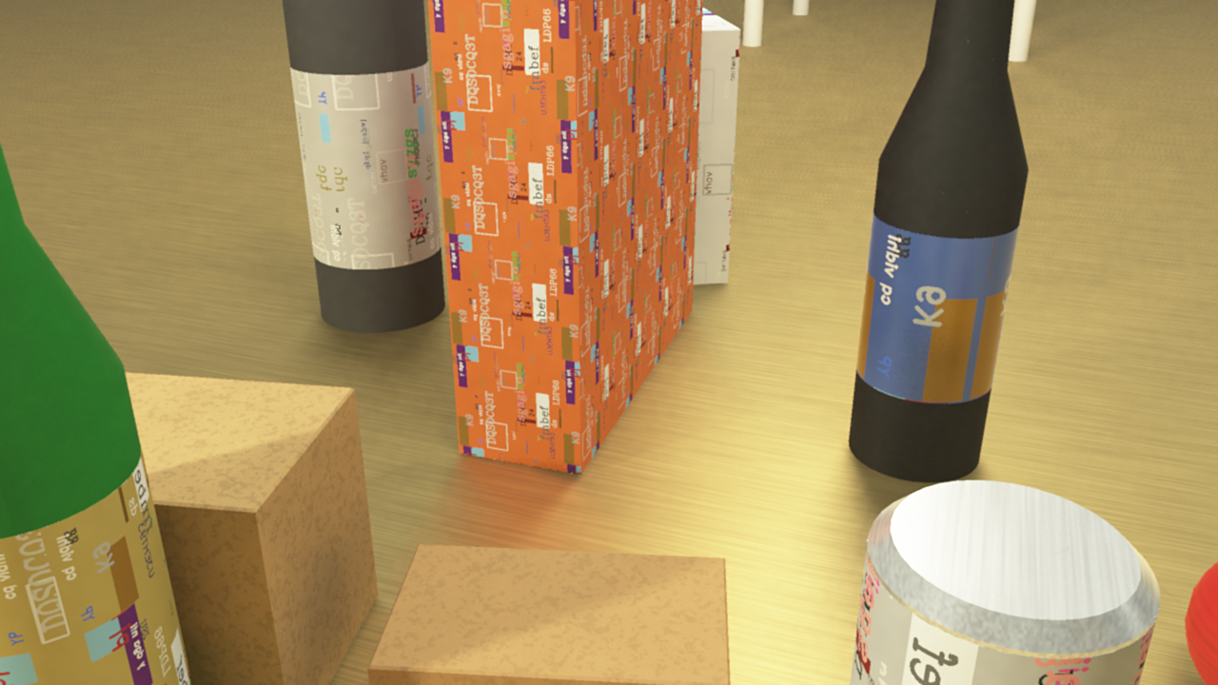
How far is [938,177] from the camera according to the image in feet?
1.362

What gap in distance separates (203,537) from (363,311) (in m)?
0.326

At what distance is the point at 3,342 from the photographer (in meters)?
0.228

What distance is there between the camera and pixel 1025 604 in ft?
0.605

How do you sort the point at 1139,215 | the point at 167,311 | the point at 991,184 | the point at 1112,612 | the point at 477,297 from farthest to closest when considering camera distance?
the point at 1139,215
the point at 167,311
the point at 477,297
the point at 991,184
the point at 1112,612

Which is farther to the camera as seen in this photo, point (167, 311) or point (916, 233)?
point (167, 311)

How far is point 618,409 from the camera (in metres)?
0.519

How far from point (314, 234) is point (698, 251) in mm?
240

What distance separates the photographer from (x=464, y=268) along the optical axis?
45.1 centimetres

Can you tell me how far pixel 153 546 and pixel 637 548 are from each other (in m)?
0.203

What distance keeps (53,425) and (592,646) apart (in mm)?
160

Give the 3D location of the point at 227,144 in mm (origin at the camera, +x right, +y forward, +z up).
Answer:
(-377, 1037, 196)

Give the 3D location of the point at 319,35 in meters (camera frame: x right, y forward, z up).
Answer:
(-0.152, 0.551, 0.161)

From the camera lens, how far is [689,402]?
1.770 ft

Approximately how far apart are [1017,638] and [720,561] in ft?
0.576

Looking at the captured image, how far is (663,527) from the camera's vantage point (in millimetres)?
438

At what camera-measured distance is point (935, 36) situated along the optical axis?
41.4cm

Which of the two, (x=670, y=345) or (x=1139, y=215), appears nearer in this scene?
(x=670, y=345)

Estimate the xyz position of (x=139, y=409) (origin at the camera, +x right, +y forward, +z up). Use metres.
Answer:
(-0.155, 0.346, -0.022)

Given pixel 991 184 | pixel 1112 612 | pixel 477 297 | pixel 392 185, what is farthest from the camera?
pixel 392 185

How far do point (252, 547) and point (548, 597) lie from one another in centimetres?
9.2

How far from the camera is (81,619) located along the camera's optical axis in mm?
252
